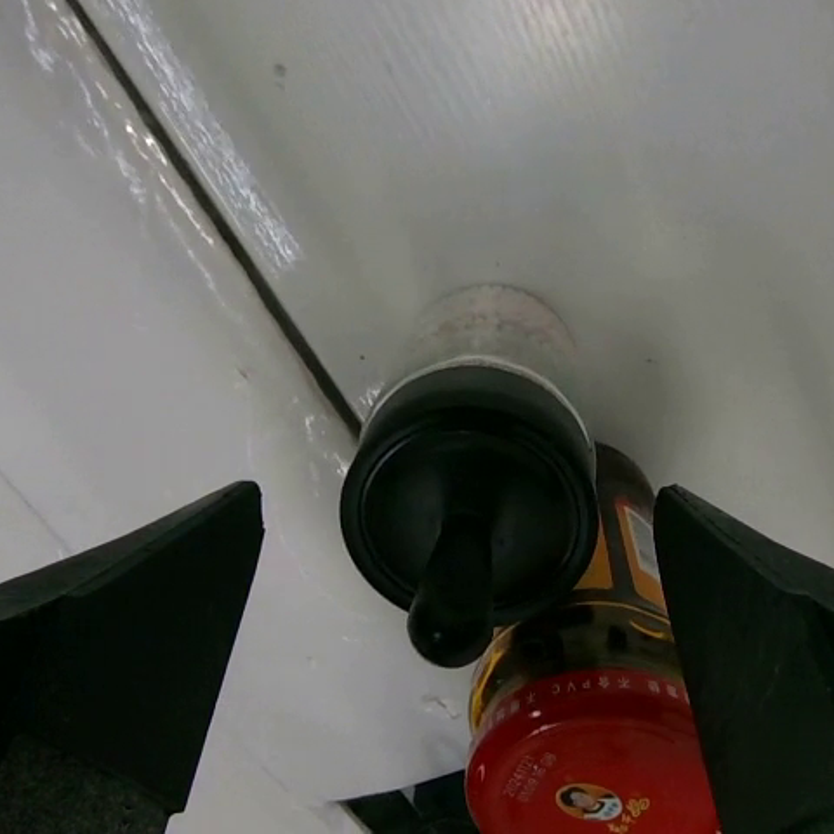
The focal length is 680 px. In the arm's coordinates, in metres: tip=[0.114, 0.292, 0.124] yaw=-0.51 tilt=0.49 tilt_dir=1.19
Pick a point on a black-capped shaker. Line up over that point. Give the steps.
Black-capped shaker: at (469, 504)
Spot straight below the gripper: (456, 490)
Error right in the picture ≈ 0.003 m
Error up in the picture ≈ -0.003 m
Picture right, in the arm's axes = (cos(yaw), sin(yaw)) = (cos(-0.51), sin(-0.51)) = (0.873, -0.488)
Picture up, in the arm's axes = (-sin(yaw), cos(yaw)) = (0.488, 0.873)
Move = error right × picture right + error up × picture up = 0.003 × (0.873, -0.488) + (-0.003) × (0.488, 0.873) = (0.001, -0.004) m
Target = tip + move = (0.114, 0.292) + (0.001, -0.004) = (0.115, 0.288) m
Distance to move = √(0.001² + (-0.004)²) = 0.004 m
Lined up before the move (within 0.02 m)? 0.004 < 0.02, so yes
